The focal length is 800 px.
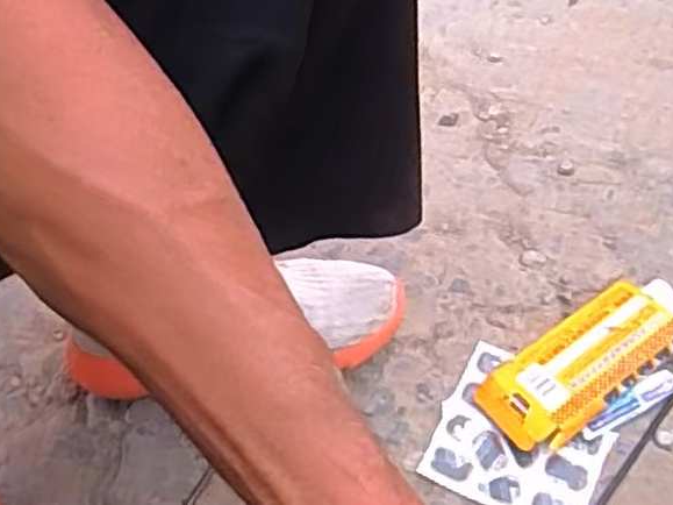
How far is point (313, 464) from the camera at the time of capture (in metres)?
0.27

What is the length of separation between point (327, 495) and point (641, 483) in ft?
1.36

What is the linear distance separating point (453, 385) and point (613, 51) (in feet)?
1.40

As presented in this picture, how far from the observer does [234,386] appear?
0.890 feet

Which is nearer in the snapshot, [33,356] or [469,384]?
[469,384]

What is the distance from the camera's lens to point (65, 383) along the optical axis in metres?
0.71

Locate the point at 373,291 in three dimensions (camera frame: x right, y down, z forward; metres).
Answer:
(0.029, 0.031, 0.628)

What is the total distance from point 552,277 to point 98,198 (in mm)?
517

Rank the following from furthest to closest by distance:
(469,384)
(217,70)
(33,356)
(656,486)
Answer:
(33,356), (469,384), (656,486), (217,70)

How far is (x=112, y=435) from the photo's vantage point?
0.67m

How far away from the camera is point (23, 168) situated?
0.883ft

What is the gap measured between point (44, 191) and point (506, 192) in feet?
1.83

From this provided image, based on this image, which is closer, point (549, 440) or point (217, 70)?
point (217, 70)

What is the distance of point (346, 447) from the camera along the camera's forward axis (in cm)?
26.7

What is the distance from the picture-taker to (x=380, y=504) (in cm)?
26.2

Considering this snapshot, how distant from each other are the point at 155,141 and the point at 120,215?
2.8 centimetres

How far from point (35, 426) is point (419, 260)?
364mm

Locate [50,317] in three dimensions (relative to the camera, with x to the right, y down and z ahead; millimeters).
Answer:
(-267, 60, 750)

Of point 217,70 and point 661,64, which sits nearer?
point 217,70

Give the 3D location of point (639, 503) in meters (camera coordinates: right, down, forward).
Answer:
(0.224, 0.185, 0.589)

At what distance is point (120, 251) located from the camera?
271 mm

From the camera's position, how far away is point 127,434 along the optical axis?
66.7 cm

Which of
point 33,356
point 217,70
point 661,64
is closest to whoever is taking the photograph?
point 217,70
